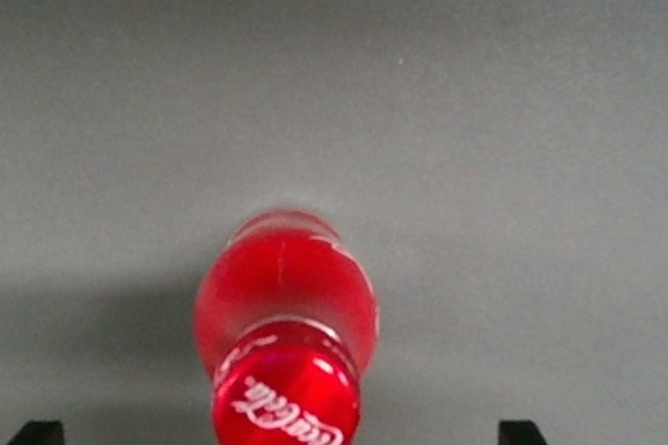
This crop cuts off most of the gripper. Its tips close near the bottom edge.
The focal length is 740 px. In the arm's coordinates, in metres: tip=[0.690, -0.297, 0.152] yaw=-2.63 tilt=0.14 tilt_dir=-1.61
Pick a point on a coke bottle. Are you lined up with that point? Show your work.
Coke bottle: at (284, 345)
Spot straight below the gripper: (272, 435)
Error right in the picture ~ 0.002 m
Error up in the picture ~ 0.023 m
Picture right, in the arm's axes = (cos(yaw), sin(yaw)) = (cos(-2.63), sin(-2.63)) = (-0.872, -0.490)
Picture up, in the arm's axes = (-sin(yaw), cos(yaw)) = (0.490, -0.872)
Move = error right * picture right + error up * picture up = 0.002 * (-0.872, -0.490) + 0.023 * (0.490, -0.872) = (0.010, -0.021) m
New position = tip + move = (0.690, -0.297) + (0.010, -0.021) = (0.700, -0.318) m
Length of the move = sqrt(0.010**2 + (-0.021)**2) = 0.023 m
Lined up (within 0.02 m)? 0.023 >= 0.02, so no
